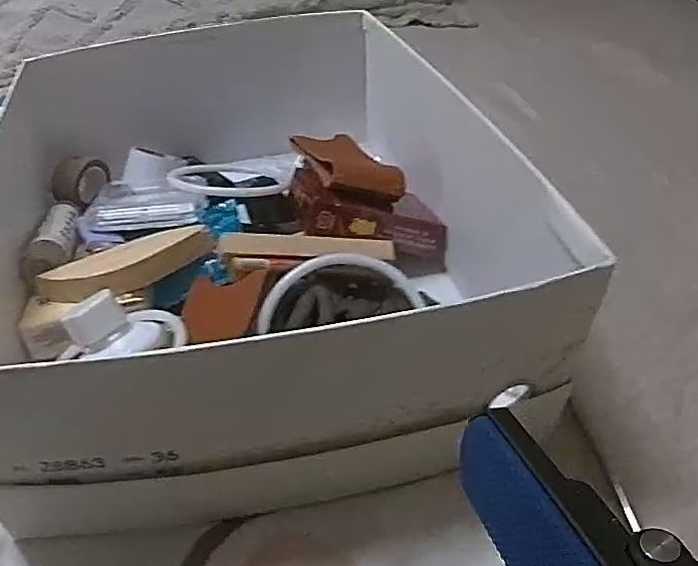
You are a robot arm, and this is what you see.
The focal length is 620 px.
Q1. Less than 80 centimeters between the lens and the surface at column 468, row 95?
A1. Yes

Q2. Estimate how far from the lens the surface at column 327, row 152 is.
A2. 40.3 centimeters

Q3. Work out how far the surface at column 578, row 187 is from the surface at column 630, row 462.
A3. 26.3 centimeters

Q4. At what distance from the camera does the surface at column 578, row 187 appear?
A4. 48.6 centimeters

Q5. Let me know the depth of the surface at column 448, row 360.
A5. 22.4 centimeters

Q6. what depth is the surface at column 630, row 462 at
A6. 28.7 centimeters

